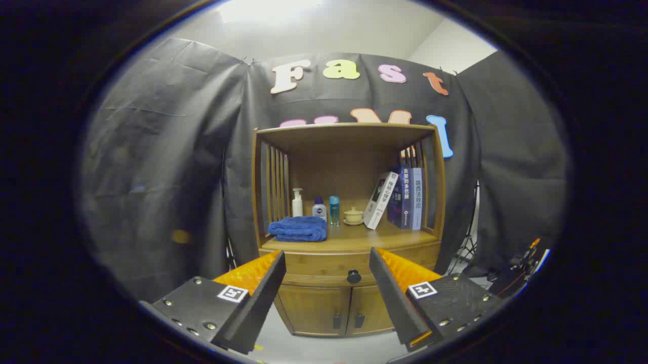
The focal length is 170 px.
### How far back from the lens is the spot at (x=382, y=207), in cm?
The camera is 58.8 centimetres from the spot at (x=382, y=207).

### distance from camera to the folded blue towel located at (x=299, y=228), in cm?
Maybe 47.8 centimetres.

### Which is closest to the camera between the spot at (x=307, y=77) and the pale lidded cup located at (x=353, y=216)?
It looks like the pale lidded cup located at (x=353, y=216) is nearer.

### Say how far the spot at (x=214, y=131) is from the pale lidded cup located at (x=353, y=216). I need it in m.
Just about 0.811 metres.

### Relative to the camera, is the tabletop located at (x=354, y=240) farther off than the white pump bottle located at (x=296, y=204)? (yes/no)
No.

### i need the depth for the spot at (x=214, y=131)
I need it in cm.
64.6 centimetres or so.

